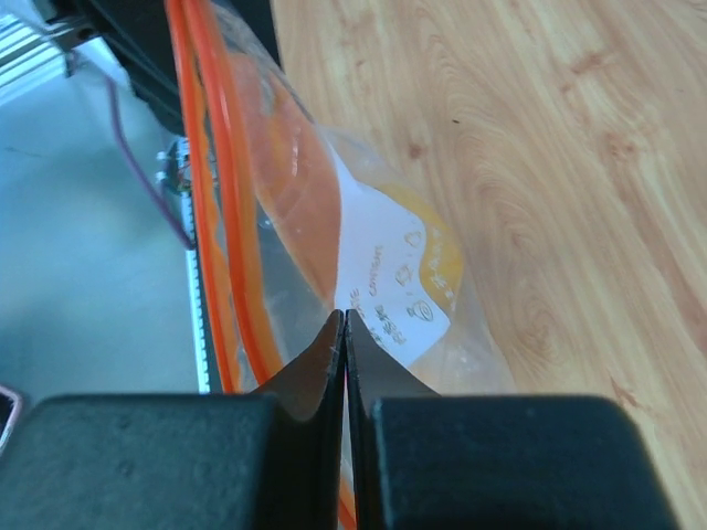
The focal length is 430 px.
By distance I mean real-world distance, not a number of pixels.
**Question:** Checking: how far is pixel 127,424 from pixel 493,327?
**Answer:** 0.335 m

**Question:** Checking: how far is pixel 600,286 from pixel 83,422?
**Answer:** 0.357 m

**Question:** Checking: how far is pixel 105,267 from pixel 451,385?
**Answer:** 0.404 m

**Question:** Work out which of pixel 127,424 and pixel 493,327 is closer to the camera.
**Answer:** pixel 127,424

